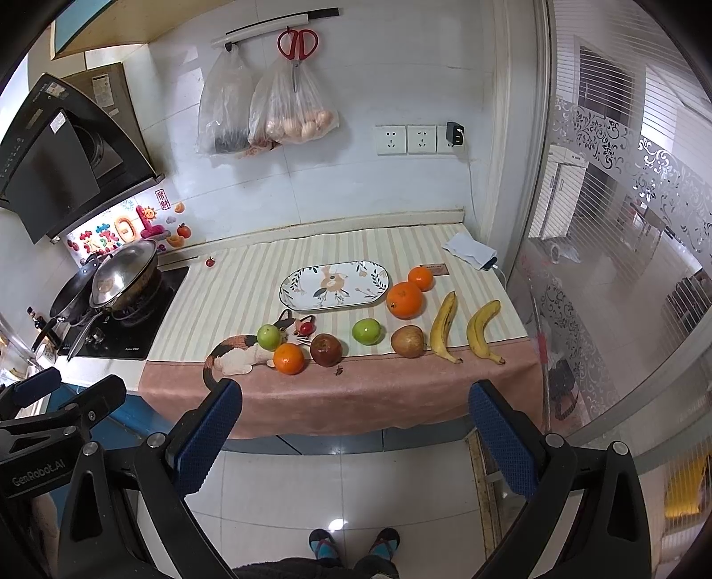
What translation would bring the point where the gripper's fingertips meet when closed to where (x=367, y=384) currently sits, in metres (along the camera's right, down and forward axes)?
(0.026, 0.123, 0.395)

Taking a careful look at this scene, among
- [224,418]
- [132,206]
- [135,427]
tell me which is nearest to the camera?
[224,418]

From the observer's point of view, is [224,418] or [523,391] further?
[523,391]

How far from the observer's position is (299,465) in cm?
109.9

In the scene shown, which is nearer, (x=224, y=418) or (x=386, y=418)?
(x=224, y=418)

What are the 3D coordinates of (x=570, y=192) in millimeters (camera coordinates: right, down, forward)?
(530, -271, 479)

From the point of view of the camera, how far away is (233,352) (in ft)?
1.992

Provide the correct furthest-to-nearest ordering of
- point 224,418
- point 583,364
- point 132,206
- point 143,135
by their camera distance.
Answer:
point 132,206 > point 143,135 > point 583,364 > point 224,418

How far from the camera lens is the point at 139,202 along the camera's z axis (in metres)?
0.736

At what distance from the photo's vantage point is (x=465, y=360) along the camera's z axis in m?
0.533

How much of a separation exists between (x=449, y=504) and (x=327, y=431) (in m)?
0.784

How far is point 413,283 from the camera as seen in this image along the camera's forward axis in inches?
24.33

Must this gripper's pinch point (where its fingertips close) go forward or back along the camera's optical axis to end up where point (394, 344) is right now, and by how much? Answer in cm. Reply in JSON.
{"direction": "forward", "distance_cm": 41.6}

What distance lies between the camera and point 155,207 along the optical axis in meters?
0.764

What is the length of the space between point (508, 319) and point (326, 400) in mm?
466

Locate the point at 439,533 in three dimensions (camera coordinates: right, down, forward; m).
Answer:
(0.365, 0.974, 0.820)

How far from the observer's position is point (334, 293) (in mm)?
699

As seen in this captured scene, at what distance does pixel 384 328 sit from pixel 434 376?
0.518 ft

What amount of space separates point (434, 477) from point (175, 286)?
4.236ft

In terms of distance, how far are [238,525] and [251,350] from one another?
3.316 ft

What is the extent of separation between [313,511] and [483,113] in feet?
5.257

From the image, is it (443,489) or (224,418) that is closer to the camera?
(224,418)

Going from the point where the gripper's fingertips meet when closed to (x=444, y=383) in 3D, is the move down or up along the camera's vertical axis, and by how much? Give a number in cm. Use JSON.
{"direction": "down", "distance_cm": 12.4}

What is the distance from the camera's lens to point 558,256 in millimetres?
573

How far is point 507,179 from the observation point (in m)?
0.634

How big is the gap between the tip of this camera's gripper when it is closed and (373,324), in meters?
0.439

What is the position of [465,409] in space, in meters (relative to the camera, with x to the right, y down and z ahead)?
(0.268, 0.255, 0.589)
